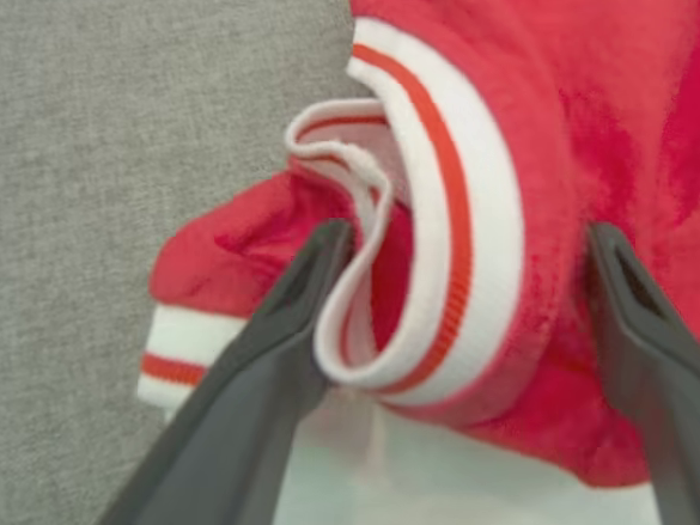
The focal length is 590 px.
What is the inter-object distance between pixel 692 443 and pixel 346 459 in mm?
74

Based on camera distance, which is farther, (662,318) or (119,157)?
(119,157)

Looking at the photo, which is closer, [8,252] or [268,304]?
[268,304]

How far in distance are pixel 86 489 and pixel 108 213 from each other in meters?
0.059

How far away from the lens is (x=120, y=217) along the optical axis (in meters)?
0.144

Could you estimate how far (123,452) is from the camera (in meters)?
0.125

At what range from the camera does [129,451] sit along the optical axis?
0.125 meters

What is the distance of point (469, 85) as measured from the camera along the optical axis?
10.3 cm

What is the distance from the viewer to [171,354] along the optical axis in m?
0.129

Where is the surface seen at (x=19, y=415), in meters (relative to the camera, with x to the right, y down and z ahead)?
(-0.065, 0.030, 0.128)

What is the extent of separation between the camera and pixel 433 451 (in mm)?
124

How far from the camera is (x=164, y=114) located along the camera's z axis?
15.6 cm

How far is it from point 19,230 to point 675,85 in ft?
0.508

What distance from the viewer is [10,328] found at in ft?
0.443

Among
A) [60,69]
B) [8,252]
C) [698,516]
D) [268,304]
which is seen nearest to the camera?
[698,516]

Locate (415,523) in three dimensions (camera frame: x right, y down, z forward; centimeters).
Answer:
(1.4, 5.2, 12.0)

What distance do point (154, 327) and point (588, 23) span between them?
11.6 centimetres

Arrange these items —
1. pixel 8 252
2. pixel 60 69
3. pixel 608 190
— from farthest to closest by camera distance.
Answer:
1. pixel 60 69
2. pixel 8 252
3. pixel 608 190

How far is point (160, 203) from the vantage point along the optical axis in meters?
0.145

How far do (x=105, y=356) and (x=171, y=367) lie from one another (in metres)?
0.015

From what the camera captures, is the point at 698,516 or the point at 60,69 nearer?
the point at 698,516

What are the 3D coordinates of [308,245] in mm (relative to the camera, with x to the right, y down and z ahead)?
(-6, -3, 97)

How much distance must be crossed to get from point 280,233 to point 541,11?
7.8cm
